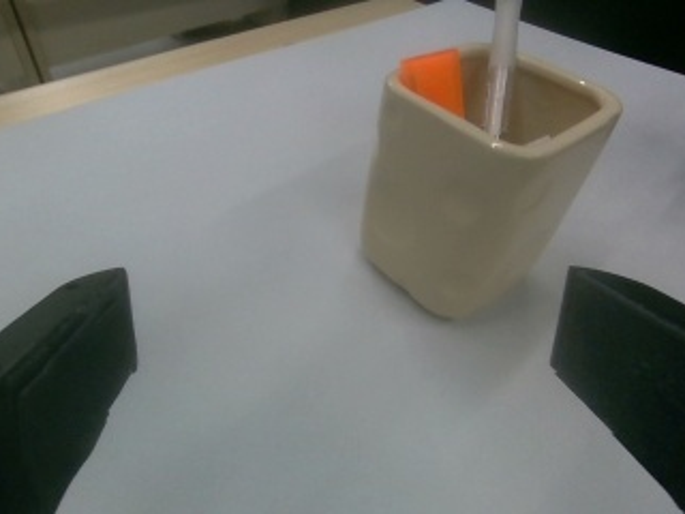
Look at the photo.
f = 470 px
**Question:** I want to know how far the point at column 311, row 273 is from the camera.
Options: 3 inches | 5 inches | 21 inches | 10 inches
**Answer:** 10 inches

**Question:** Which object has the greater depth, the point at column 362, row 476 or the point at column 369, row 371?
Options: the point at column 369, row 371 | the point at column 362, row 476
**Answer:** the point at column 369, row 371

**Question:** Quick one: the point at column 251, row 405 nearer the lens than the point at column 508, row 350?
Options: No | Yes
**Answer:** Yes

